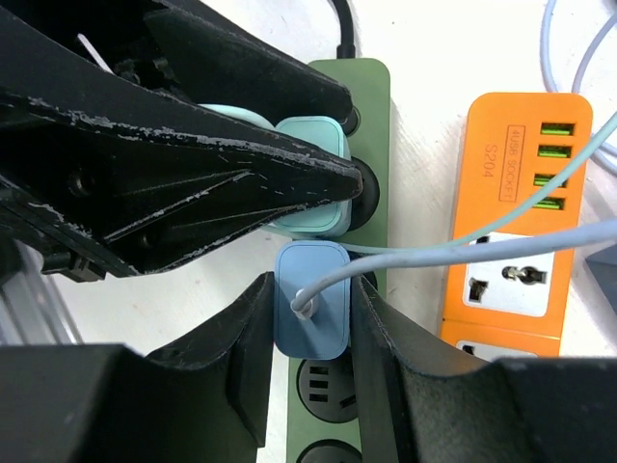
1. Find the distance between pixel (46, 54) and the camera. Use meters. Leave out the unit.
0.075
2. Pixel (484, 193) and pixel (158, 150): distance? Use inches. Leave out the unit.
5.2
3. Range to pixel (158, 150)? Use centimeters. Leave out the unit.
9.6
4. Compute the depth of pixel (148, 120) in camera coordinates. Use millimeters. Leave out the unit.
85
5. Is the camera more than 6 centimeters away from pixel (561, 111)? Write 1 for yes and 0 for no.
1
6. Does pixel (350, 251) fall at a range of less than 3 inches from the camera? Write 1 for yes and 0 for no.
0
